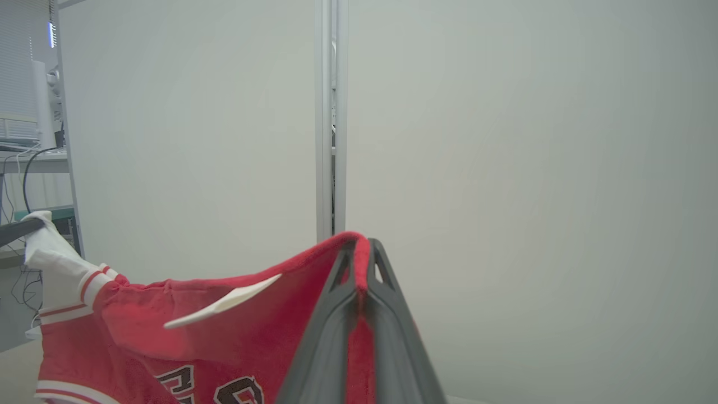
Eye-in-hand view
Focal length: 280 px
Along the viewing direction, how far away is the surface at column 109, row 242 (millimeters)?
933mm.

Depth reading at the surface at column 130, row 156 (millimeters)?
851mm.

i need the depth for the surface at column 656, row 297
[millimeters]
499mm.

dist the surface at column 130, row 156 to the surface at column 117, row 120 (millimeters)?
122mm.

